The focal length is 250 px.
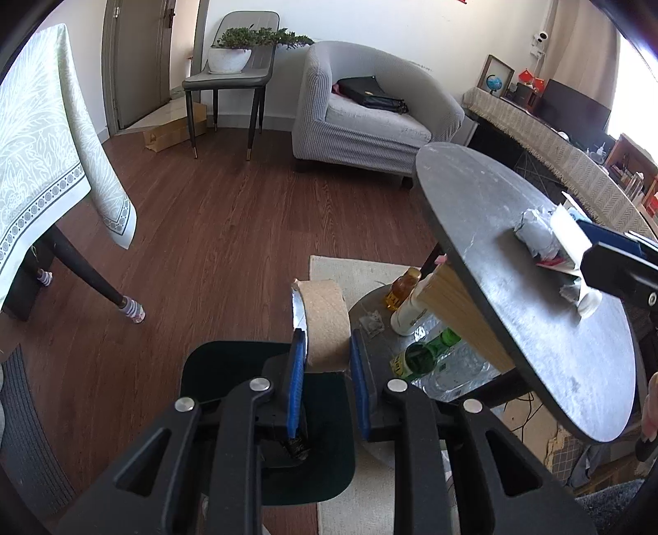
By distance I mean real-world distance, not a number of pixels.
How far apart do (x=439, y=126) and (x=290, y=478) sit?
4.356 feet

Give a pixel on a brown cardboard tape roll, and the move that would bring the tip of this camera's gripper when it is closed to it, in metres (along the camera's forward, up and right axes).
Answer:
(323, 321), offset (-0.016, 0.013, -0.001)

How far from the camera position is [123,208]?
31.9 centimetres

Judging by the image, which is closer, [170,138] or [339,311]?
[339,311]

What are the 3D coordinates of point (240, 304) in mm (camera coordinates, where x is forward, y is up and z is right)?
(667, -88, -238)

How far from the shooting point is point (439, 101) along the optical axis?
86.9 centimetres

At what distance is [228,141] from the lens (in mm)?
1265

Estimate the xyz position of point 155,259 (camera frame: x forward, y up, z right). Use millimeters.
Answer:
(691, 42, -560)

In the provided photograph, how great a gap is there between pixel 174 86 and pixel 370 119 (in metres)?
2.43

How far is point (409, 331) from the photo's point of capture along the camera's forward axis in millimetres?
529

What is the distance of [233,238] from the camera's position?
811mm

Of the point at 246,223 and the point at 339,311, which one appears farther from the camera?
the point at 246,223

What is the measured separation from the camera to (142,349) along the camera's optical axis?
0.52 meters

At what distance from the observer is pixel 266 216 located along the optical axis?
906 millimetres

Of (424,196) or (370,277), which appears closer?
(424,196)

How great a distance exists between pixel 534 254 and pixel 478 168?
180 millimetres

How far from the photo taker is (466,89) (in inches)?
46.01

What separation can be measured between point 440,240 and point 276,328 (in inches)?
21.76
